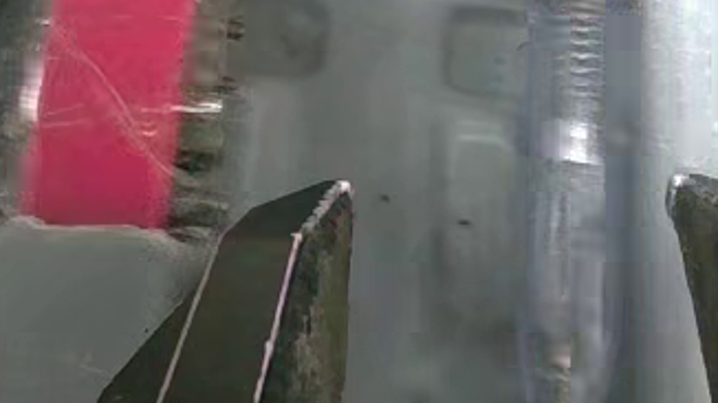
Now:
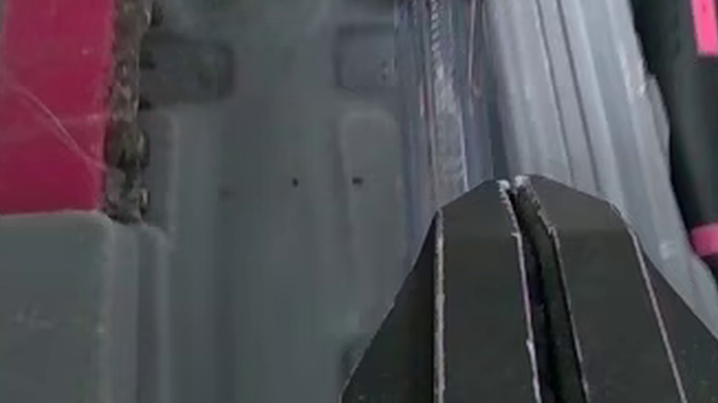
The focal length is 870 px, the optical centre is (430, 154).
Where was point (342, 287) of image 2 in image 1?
[421, 334]
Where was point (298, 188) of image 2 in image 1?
[386, 206]
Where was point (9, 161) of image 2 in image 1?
[59, 143]
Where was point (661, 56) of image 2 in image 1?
out of view
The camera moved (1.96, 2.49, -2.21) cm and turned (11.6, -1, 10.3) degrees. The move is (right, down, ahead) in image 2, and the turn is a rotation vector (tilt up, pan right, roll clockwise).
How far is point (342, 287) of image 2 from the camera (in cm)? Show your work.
Match in image 1: (421, 334)
Lens distortion: small
Corrected for the turn = (421, 334) rotated by (-11.6, 1, -10.3) degrees = (487, 525)
Shift in y = 525 − 287 = 238 px
Pixels from centre = 525 − 154 = 371 px
Depth = (focal length × move down − pixels from centre × move ahead) ÷ shift = (870 × 2.49 − 371 × (-2.21)) ÷ 238 = (2166.3 − (-819.91)) ÷ 238 = 2986.21 ÷ 238 = 12.5 cm
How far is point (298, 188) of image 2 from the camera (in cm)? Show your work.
Match in image 1: (386, 206)
Lens distortion: small
Corrected for the turn = (386, 206) rotated by (-11.6, 1, -10.3) degrees = (426, 392)
Shift in y = 392 − 188 = 204 px
Pixels from centre = 392 − 154 = 238 px
Depth = (focal length × move down − pixels from centre × move ahead) ÷ shift = (870 × 2.49 − 238 × (-2.21)) ÷ 204 = (2166.3 − (-525.98)) ÷ 204 = 2692.28 ÷ 204 = 13.2 cm
